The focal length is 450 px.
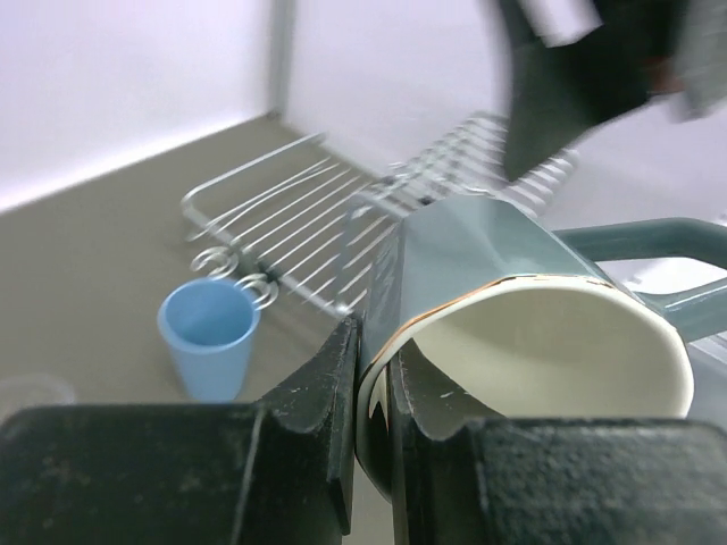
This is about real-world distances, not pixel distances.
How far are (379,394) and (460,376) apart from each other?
0.190ft

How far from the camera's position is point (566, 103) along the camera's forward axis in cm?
24.5

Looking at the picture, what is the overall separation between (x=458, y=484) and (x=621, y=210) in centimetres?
80.8

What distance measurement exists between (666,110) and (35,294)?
88.1 cm

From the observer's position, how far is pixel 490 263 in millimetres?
105

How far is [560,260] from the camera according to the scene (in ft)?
0.347

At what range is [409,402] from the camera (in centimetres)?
8.0

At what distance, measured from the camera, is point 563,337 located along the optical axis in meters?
0.142

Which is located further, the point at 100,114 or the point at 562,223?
the point at 562,223

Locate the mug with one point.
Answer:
(523, 295)

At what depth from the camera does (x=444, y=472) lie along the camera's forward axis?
49mm

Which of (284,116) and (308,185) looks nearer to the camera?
(308,185)

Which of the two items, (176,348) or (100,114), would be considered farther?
(100,114)

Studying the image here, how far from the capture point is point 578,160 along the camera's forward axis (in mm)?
727

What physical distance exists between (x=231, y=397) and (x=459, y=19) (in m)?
0.668

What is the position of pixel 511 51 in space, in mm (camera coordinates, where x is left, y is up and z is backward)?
(-77, 119, -237)

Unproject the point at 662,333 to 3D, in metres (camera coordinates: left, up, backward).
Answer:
(-0.068, -0.014, -0.102)

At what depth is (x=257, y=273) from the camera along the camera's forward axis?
551 millimetres
